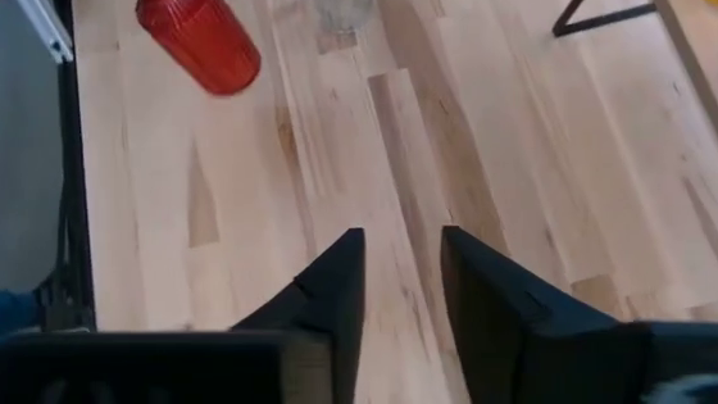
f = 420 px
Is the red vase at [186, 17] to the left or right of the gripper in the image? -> left
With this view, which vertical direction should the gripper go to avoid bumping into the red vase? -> down
